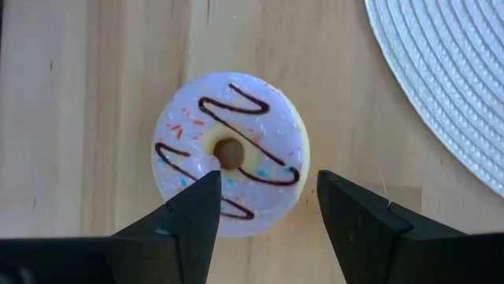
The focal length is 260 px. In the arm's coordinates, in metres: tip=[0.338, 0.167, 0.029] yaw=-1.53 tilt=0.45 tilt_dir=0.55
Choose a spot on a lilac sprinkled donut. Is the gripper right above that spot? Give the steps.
Lilac sprinkled donut: pixel (227, 154)
Where the gripper would land: (277, 183)
Error right in the image ≈ -0.025 m
Error up in the image ≈ 0.014 m
Image right, in the arm's axes = (cos(yaw), sin(yaw)) = (cos(-1.53), sin(-1.53)) = (0.041, -0.999)
Image up, in the arm's axes = (-sin(yaw), cos(yaw)) = (0.999, 0.041)
Move = error right × image right + error up × image up = -0.025 × (0.041, -0.999) + 0.014 × (0.999, 0.041) = (0.013, 0.026) m
Target = tip + move = (0.338, 0.167) + (0.013, 0.026) = (0.351, 0.193) m
Length of the move = √(0.013² + 0.026²) = 0.029 m
Lined up (within 0.02 m)? 0.029 ≥ 0.02, so no
